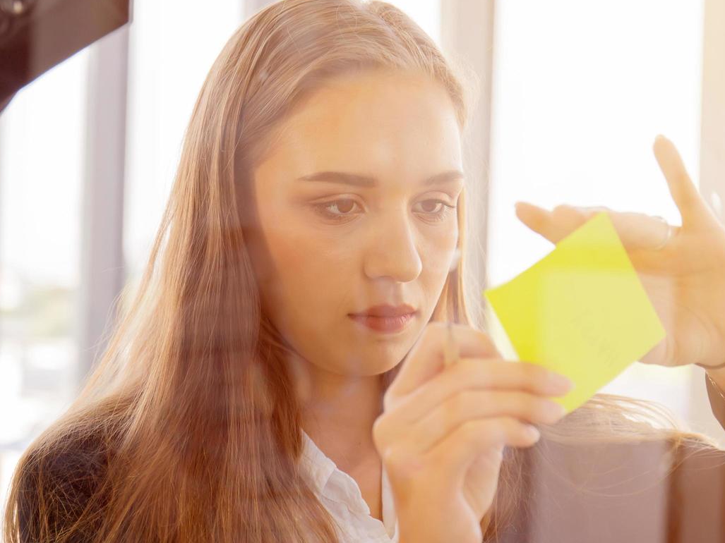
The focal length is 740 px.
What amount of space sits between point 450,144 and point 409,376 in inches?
7.9

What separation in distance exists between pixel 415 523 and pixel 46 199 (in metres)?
0.39

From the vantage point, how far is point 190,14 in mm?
639

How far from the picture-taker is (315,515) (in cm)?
63

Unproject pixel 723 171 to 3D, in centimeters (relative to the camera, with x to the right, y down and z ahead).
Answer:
(40, -11, 84)

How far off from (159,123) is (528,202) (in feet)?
1.13

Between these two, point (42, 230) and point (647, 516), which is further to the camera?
point (647, 516)

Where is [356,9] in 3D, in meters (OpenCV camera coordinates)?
(-0.01, -0.23, 0.65)

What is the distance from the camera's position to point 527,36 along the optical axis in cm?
74

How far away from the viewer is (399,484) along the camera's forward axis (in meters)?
0.57

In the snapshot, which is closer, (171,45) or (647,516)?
(171,45)

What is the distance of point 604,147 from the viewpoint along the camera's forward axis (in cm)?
75

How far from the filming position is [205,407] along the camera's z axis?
650mm

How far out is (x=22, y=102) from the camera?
587 millimetres

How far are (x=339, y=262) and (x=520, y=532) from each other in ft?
1.02

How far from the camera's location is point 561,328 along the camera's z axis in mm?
559

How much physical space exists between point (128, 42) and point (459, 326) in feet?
1.20

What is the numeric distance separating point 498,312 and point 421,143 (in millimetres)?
147

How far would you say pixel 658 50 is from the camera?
31.1 inches

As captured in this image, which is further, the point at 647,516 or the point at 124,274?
the point at 647,516

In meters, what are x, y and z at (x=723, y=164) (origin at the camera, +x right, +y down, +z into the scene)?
(0.40, -0.12, 0.84)
